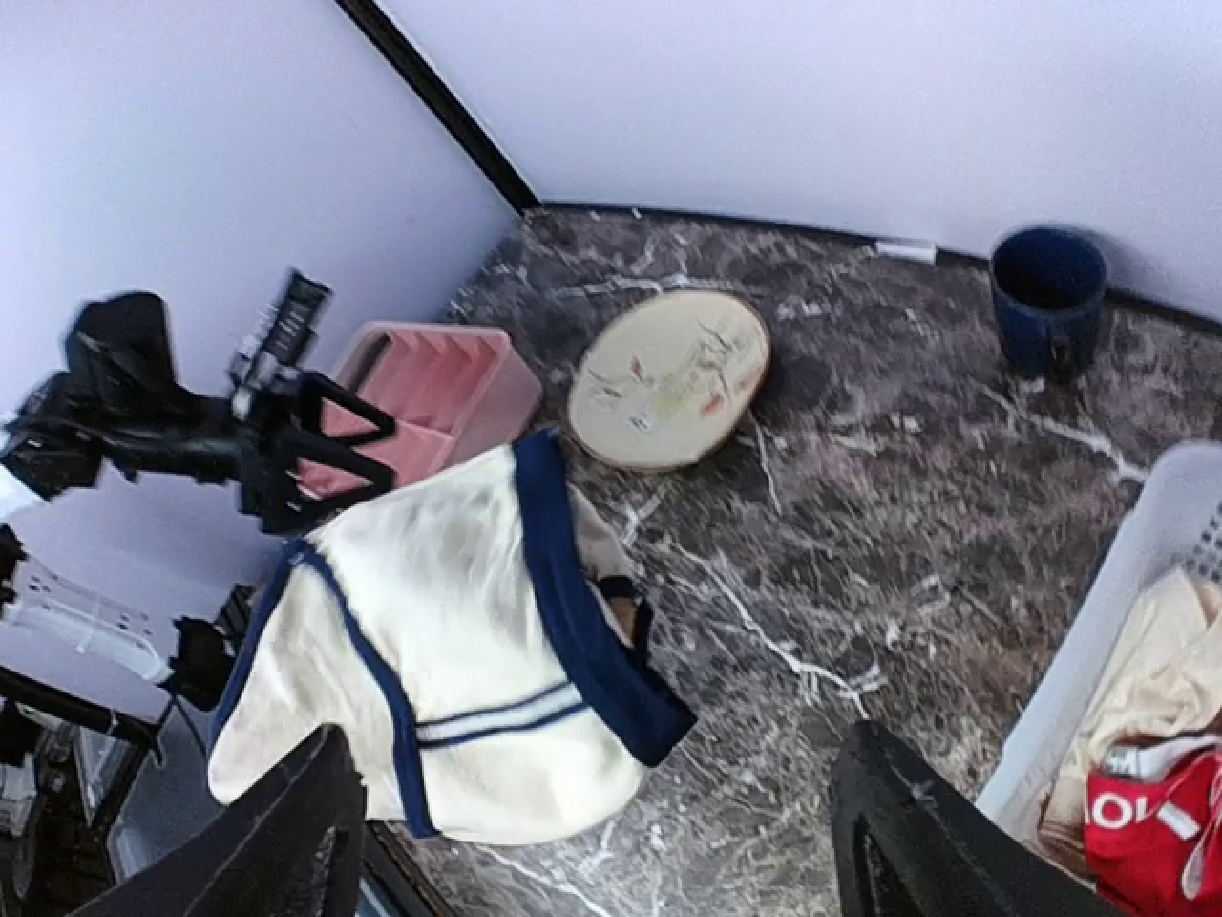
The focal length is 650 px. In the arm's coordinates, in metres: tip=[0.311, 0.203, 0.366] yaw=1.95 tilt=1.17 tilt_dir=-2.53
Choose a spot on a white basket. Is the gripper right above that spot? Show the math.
White basket: pixel (1135, 562)
Going straight down, the gripper lands at: (865, 843)
Offset right in the picture ≈ 0.181 m
Offset up in the picture ≈ 0.094 m
Picture right, in the arm's axes = (cos(yaw), sin(yaw)) = (cos(1.95), sin(1.95)) = (-0.370, 0.929)
Picture up, in the arm's axes = (-sin(yaw), cos(yaw)) = (-0.929, -0.370)
Move = offset right · picture right + offset up · picture up = 0.181 · (-0.370, 0.929) + 0.094 · (-0.929, -0.370) = (-0.154, 0.133) m
Target = tip + move = (0.311, 0.203) + (-0.154, 0.133) = (0.157, 0.336) m
Distance to move = √((-0.154)² + 0.133²) = 0.203 m
Lined up (within 0.02 m)? 0.203 ≥ 0.02, so no
